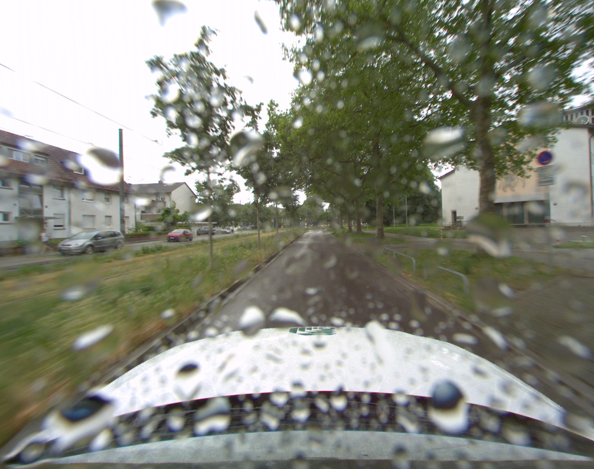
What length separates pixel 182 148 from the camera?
6847 millimetres

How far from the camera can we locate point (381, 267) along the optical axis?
966 centimetres

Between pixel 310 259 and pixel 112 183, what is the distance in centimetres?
3425

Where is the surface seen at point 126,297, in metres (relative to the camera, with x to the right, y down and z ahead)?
(-2.16, 0.78, 3.70)

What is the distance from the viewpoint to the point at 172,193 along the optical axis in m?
59.9

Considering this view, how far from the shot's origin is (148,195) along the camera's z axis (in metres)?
60.0

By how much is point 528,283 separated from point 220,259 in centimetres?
798

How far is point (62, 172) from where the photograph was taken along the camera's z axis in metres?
28.7

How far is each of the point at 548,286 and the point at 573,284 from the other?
802mm

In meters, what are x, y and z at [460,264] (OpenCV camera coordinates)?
(4.35, 0.78, 7.31)

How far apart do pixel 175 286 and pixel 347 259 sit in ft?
26.5

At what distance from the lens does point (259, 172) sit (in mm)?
14752

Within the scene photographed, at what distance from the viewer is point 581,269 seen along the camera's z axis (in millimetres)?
7495

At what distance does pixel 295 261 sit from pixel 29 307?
826 centimetres

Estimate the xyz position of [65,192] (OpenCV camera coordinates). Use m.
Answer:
(-22.83, -4.11, 28.57)

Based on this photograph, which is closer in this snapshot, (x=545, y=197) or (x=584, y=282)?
(x=584, y=282)

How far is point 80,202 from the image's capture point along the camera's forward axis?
30.3m

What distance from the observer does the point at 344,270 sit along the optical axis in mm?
9124

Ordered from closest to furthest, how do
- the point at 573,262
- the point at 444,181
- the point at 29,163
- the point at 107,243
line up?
the point at 573,262, the point at 107,243, the point at 29,163, the point at 444,181

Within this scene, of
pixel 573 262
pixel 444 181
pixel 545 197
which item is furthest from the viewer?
pixel 444 181

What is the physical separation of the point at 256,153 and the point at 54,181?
27.6 metres

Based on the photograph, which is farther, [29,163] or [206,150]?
[29,163]
